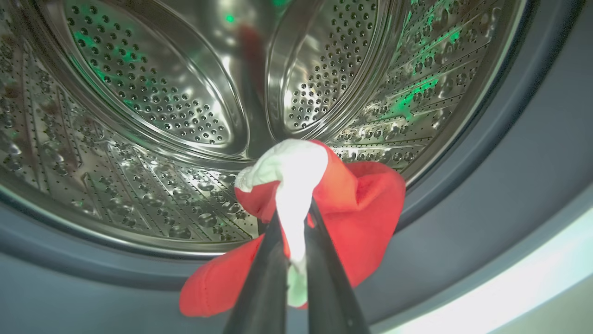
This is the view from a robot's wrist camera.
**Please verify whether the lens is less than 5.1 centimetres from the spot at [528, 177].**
no

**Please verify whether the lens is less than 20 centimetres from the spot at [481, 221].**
yes

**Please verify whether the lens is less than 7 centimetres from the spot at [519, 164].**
no

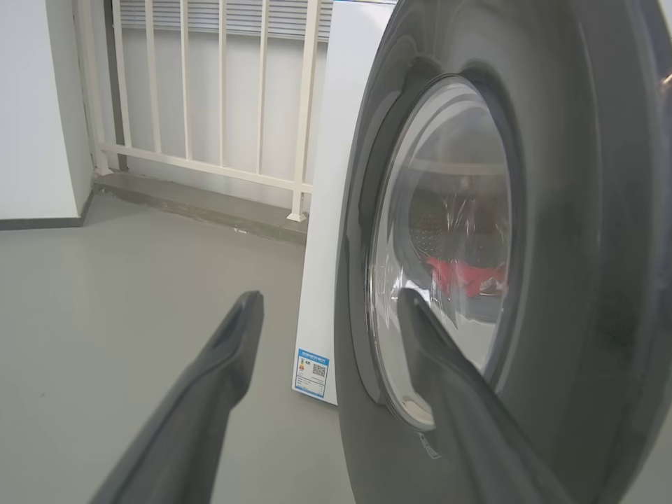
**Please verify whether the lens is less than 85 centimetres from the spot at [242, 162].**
no

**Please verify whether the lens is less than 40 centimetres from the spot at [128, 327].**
no

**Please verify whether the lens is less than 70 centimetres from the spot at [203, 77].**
no

